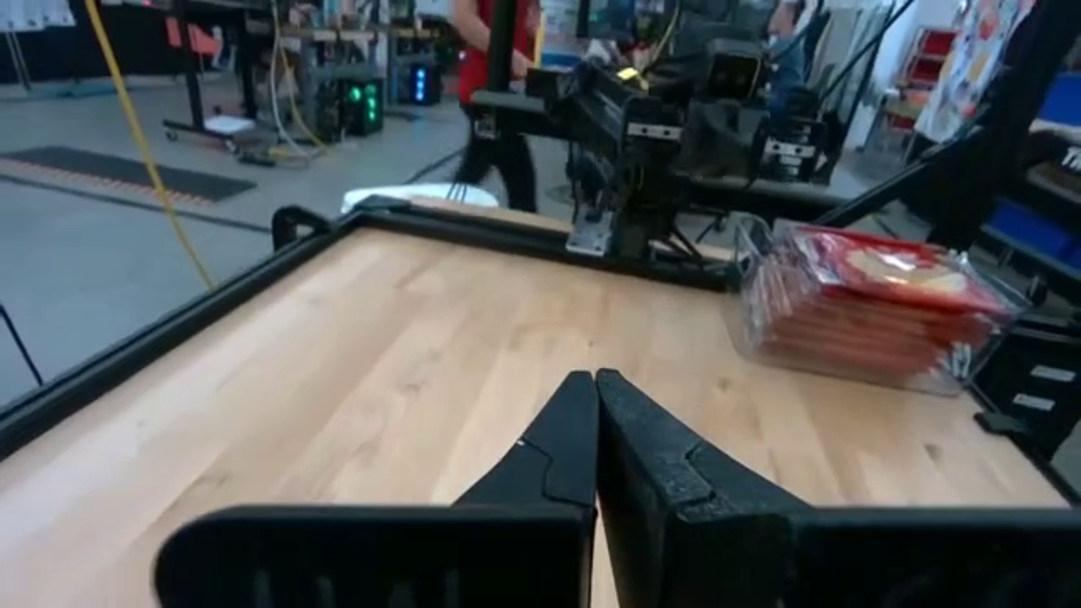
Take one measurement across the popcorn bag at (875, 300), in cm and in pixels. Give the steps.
Real size ≈ 14.8 cm
Edge pixels: (863, 379), (886, 239)
Apparent size = sqrt((886 - 863)^2 + (379 - 239)^2) = 142 px
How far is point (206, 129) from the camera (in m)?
3.910
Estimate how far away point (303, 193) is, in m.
3.411
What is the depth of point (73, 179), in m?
3.190
